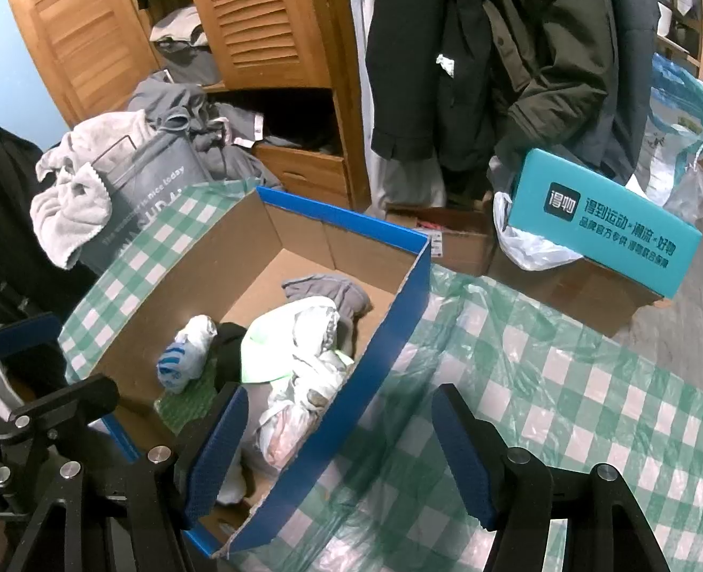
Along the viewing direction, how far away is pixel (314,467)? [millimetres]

239 mm.

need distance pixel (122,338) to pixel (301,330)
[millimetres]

194 mm.

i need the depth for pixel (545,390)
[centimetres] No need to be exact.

29 cm.

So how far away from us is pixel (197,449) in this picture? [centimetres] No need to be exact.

7 cm.

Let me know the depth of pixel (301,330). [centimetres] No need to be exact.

27 cm.

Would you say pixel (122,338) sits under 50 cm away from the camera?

Yes.

